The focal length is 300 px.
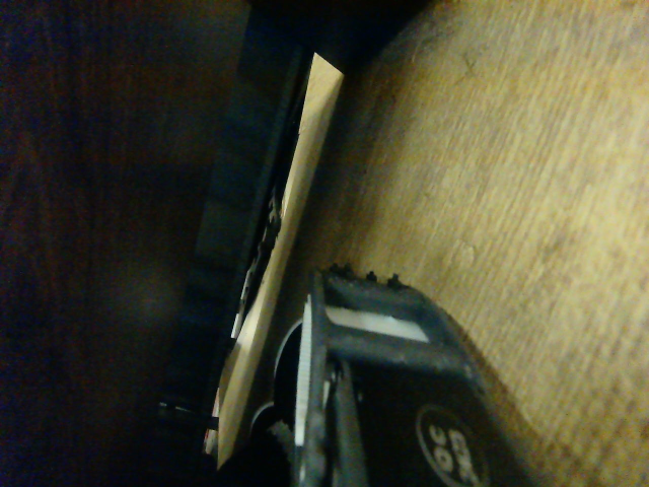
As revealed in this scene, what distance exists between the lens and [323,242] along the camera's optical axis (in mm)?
206

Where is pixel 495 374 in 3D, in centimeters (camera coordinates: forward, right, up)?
(6.3, 4.0, -3.4)

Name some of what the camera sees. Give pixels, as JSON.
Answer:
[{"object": "pale floor", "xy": [507, 152]}, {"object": "dark shelf panel", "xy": [102, 223]}]

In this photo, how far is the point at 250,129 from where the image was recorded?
0.466 metres

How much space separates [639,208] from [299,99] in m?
0.453

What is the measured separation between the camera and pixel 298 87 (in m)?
0.453

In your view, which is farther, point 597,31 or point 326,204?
point 326,204

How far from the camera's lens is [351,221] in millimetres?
164

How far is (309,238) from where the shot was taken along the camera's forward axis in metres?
0.245

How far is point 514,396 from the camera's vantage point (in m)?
0.057

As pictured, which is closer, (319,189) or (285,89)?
(319,189)

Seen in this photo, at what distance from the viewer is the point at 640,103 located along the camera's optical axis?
50 millimetres

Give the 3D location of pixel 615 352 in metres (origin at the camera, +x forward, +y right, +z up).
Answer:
(0.044, 0.047, -0.021)

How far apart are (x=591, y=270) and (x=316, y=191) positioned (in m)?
0.219

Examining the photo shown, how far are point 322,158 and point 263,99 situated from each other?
0.237 metres

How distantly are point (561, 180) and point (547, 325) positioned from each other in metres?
0.029

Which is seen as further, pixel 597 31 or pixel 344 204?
pixel 344 204

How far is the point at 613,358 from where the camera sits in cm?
4.4
